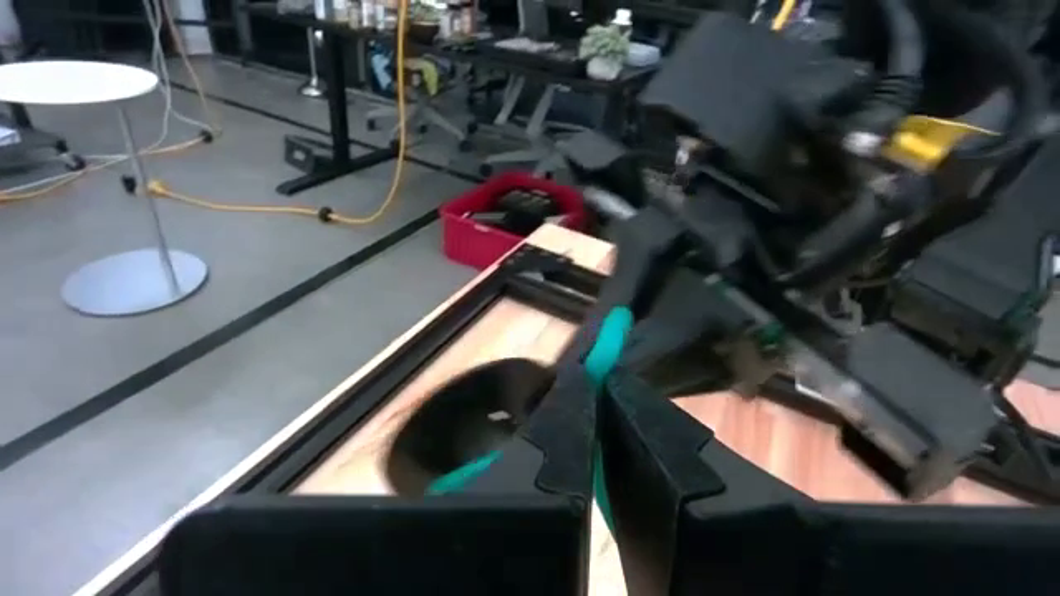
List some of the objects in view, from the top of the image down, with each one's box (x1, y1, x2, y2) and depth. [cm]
- black desk: [243, 2, 654, 195]; 170.9 cm
- green potted plant: [580, 25, 629, 81]; 162.7 cm
- black office chair: [366, 53, 477, 152]; 328.6 cm
- white round table: [0, 61, 207, 316]; 179.3 cm
- red plastic bin: [441, 172, 586, 270]; 212.1 cm

